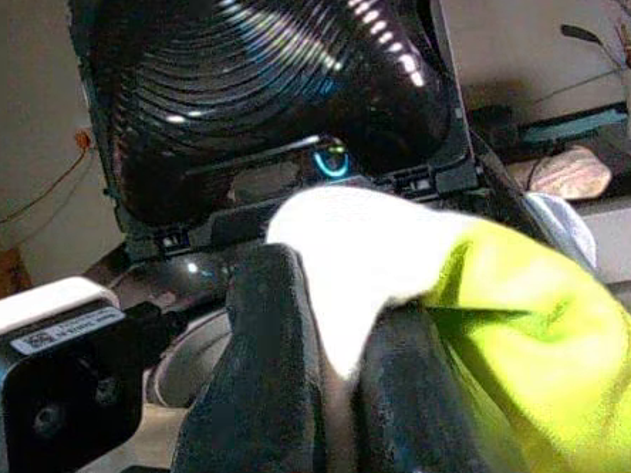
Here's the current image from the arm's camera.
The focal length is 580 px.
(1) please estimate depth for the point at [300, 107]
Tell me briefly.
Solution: 75.3 cm.
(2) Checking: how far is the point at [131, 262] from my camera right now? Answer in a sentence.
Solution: It's 89.9 cm away.
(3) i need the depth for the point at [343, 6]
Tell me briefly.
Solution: 70.5 cm.
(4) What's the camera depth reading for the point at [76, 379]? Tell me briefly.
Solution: Approximately 13.7 cm.
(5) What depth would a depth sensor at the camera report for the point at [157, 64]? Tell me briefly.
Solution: Estimated at 78.0 cm.
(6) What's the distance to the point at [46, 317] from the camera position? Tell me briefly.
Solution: 13.7 cm.
